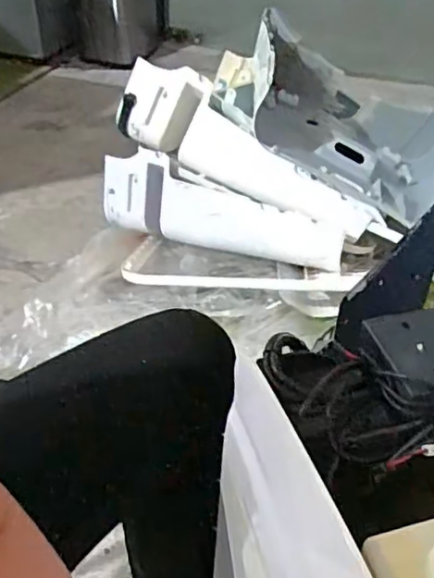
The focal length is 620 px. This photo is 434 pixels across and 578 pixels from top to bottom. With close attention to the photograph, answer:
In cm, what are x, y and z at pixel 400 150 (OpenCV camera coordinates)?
(42.8, -32.5, 143.4)

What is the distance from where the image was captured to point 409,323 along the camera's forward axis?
48.9 cm

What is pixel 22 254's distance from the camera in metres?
1.503

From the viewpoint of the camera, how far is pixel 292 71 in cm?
132.4

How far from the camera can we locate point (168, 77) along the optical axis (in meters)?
1.187

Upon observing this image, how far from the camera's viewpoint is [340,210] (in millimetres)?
1159

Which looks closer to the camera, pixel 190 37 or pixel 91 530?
pixel 91 530

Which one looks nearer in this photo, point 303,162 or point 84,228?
point 303,162

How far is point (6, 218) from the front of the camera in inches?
60.30

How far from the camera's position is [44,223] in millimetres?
1524

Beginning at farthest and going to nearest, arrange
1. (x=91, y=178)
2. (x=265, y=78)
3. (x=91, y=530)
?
(x=91, y=178), (x=265, y=78), (x=91, y=530)

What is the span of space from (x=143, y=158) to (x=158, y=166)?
0.040 m

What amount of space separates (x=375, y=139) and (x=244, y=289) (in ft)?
1.870

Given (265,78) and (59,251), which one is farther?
(59,251)

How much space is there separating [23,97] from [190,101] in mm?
1130

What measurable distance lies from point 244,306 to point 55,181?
2.705ft

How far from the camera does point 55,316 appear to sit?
114.9cm

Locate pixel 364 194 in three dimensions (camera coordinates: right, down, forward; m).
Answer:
(0.267, -0.171, 1.117)

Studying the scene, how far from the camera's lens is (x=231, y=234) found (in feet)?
4.197

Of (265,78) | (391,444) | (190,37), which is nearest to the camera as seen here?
(391,444)

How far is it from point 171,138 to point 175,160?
1.86 inches

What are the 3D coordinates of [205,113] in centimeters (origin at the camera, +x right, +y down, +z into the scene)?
(-2.1, -34.3, 121.1)

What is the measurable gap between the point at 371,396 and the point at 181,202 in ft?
2.933
